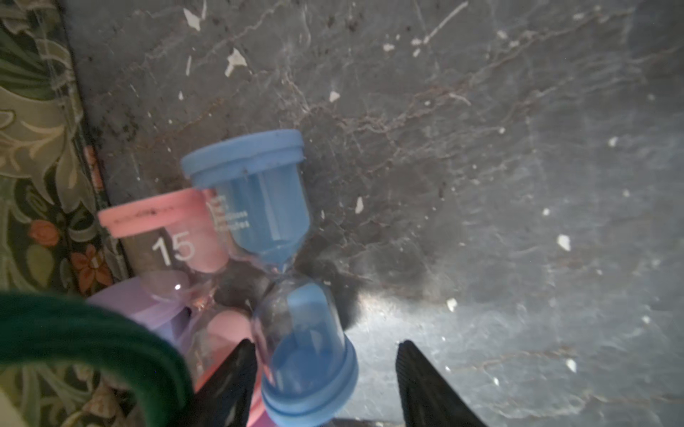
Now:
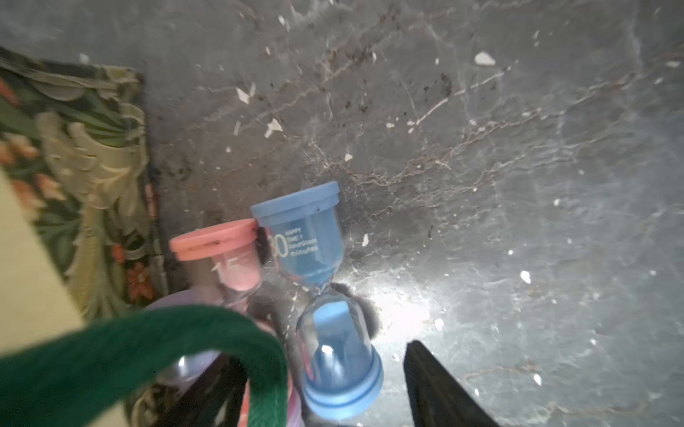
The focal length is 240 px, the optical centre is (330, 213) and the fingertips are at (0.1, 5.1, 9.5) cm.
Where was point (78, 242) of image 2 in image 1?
out of view
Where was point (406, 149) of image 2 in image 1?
[410, 80]
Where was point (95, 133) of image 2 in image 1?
[10, 82]
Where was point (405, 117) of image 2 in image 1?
[408, 34]
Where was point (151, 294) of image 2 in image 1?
[110, 281]
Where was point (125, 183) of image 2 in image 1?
[59, 147]
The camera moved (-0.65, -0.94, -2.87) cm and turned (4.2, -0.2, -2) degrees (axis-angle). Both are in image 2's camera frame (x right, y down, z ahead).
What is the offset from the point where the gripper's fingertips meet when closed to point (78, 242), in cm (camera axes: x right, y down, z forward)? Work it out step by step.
Same point in image 1: out of view, so can't triangulate
Depth ≈ 12.1 cm
Right of the camera ≈ -12.7 cm
Down from the camera ≈ 1.3 cm
Offset = (right, down, depth) - fingertips = (-12.7, 1.3, 12.1) - (0.1, 5.1, 9.5) = (-12.8, -3.8, 2.6) cm
Would the fingertips close on that exact spot? no
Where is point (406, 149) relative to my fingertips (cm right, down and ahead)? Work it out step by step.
Same point in image 1: (410, 80)
Lens distortion: small
Corrected for the turn = (410, 80) rotated by (-4.2, 0.2, 2) degrees = (412, 105)
Disparity in y = 105 - 149 = -44 px
Pixels from centre = 105 - 213 = -108 px
Depth = (focal length * move down - pixels from centre * move ahead) / disparity = (240 * (-0.94) - (-108) * (-2.87)) / (-44) = (-225.6 - 309.96) / (-44) = -535.56 / (-44) = 12.2 cm
Right of the camera ≈ 3.9 cm
Down from the camera ≈ -3.1 cm
Offset = (right, down, depth) - fingertips = (3.9, -3.1, 12.2) - (0.1, 5.1, 9.5) = (3.8, -8.2, 2.7) cm
Would the fingertips close on that exact spot? no
